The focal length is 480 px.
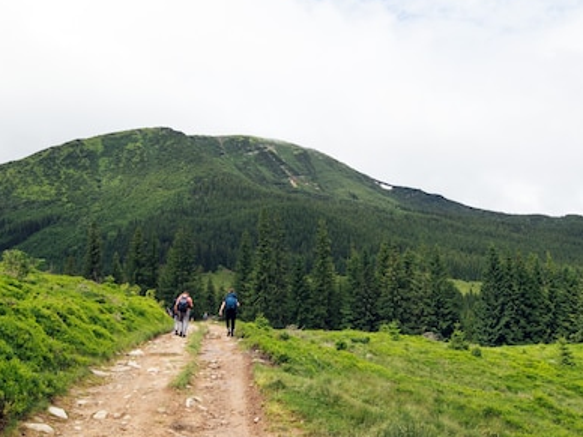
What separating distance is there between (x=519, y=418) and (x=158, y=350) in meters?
15.0

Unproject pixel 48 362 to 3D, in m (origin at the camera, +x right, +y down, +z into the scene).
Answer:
(-6.88, 4.10, 13.12)

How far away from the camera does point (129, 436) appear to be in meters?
9.99

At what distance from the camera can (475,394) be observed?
2335 cm

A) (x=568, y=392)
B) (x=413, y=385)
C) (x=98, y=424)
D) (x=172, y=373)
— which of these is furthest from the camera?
(x=568, y=392)

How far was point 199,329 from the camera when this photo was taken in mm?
31177

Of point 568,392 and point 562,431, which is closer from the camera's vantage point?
point 562,431

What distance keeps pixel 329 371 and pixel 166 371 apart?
276 inches

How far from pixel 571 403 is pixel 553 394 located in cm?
138

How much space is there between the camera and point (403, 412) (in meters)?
13.3

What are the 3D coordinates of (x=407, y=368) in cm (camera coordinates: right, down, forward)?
(694, 908, 2900)

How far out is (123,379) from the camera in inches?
586

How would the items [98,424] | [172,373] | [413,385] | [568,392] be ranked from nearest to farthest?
[98,424]
[172,373]
[413,385]
[568,392]

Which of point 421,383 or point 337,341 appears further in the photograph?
point 337,341

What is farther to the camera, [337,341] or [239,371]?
[337,341]

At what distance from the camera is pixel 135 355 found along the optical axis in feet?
61.8

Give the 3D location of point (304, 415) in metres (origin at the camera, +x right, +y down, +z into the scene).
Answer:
(0.30, 4.99, 12.04)

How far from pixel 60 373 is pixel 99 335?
18.3 feet

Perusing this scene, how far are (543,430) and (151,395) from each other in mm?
14466

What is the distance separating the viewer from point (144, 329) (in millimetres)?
23850

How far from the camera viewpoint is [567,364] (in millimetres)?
39586

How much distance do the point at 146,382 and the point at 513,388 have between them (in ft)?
75.6

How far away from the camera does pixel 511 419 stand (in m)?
18.3
